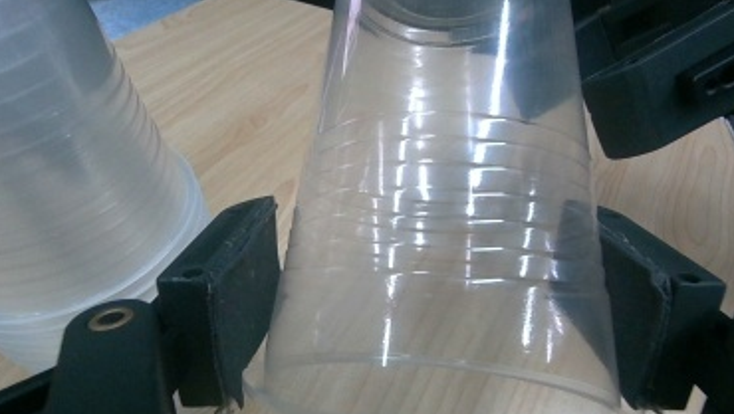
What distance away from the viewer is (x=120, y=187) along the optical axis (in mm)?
104

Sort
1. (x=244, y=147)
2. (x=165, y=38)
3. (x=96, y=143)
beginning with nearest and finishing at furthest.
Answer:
(x=96, y=143), (x=244, y=147), (x=165, y=38)

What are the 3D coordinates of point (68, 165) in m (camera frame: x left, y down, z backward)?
(0.064, -0.009, -0.093)

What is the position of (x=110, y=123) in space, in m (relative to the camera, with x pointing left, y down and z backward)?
(0.059, -0.019, -0.099)

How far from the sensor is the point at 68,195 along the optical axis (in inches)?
3.75

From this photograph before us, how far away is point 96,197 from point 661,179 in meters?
0.31

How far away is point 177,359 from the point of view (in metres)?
0.07

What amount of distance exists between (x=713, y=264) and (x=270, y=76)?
1.062ft

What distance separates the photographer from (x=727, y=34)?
0.315ft

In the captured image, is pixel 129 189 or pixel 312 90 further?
pixel 312 90

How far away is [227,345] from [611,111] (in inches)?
3.99

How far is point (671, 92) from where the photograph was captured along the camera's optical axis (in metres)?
0.10

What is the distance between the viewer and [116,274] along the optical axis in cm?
10.9

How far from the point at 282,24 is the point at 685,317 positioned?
419 millimetres

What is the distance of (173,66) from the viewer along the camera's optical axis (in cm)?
36.2

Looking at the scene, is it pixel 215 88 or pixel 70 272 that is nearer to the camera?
pixel 70 272

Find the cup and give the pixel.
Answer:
[443, 244]

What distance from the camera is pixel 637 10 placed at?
158mm
